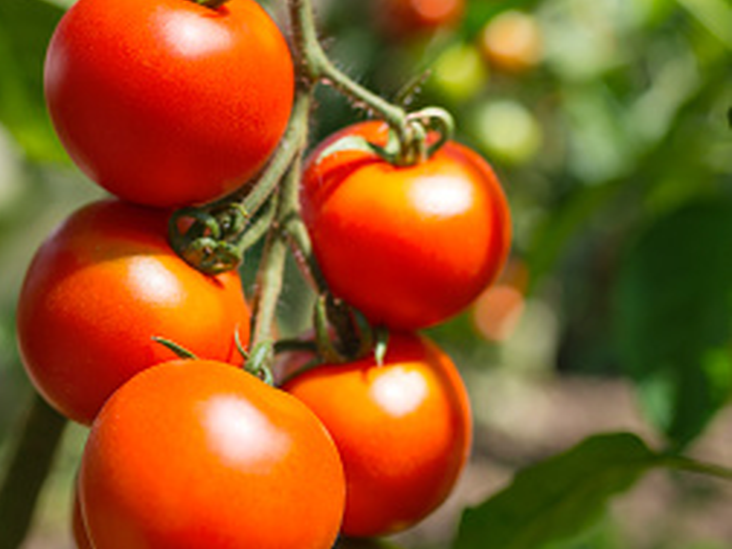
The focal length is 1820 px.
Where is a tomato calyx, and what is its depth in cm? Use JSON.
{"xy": [405, 137], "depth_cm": 44.8}
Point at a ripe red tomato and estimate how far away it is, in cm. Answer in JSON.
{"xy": [210, 492], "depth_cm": 38.4}
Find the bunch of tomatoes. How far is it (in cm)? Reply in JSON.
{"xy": [210, 411], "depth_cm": 38.6}
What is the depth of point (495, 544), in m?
0.572
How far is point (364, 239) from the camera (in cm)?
44.2
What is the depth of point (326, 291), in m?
0.460
